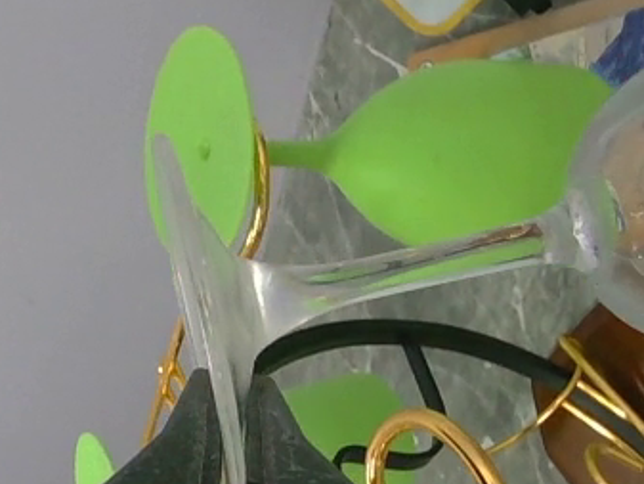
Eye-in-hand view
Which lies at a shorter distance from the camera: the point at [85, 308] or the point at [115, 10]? point at [115, 10]
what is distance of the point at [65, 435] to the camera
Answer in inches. 25.8
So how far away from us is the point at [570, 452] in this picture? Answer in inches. 16.8
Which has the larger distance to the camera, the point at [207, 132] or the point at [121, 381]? point at [121, 381]
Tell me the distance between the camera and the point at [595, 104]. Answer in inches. 11.6
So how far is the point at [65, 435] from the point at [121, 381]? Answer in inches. 2.8
